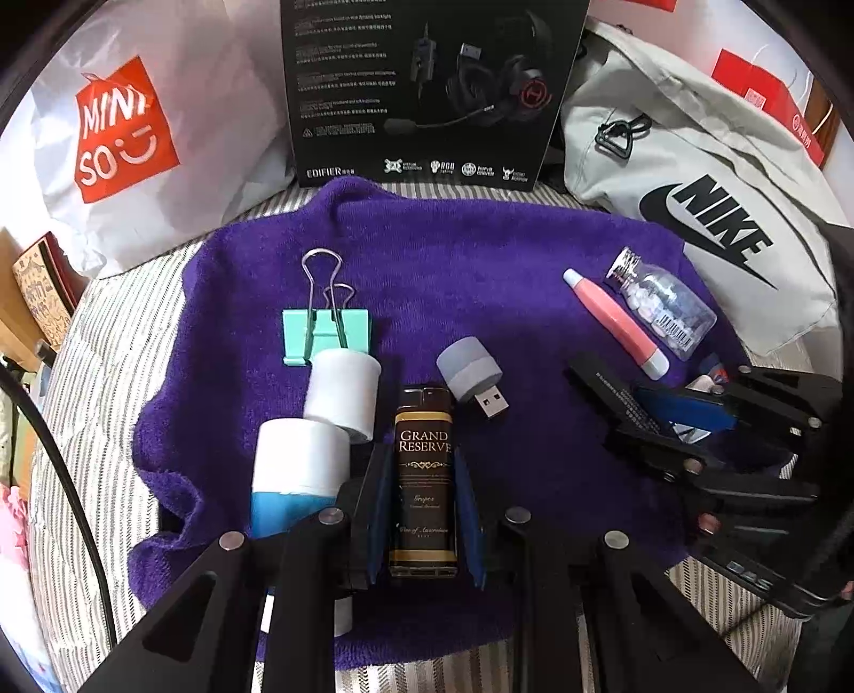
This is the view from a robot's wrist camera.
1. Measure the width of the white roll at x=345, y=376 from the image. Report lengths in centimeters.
2.7
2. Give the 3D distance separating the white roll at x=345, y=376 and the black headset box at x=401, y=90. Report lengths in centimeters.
20.5
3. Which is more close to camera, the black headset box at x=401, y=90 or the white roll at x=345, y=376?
white roll
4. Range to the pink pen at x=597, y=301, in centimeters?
17.3
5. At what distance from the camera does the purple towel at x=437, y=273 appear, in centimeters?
18.3
